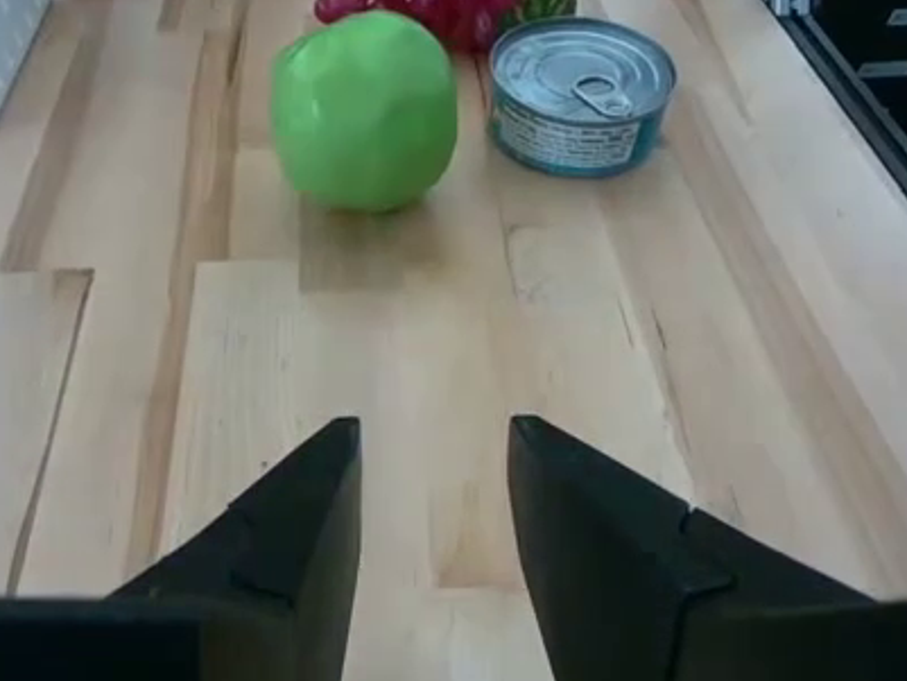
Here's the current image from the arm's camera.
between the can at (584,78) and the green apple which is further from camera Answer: the can
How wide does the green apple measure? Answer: 0.073 metres
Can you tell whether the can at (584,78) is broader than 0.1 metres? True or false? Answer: false
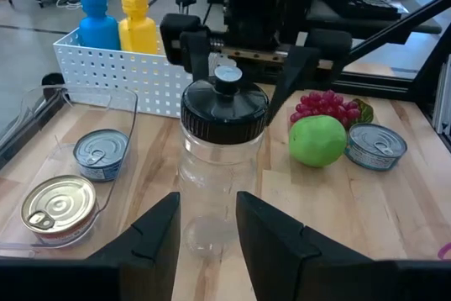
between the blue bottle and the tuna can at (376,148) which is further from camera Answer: the blue bottle
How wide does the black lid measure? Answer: 0.063 metres
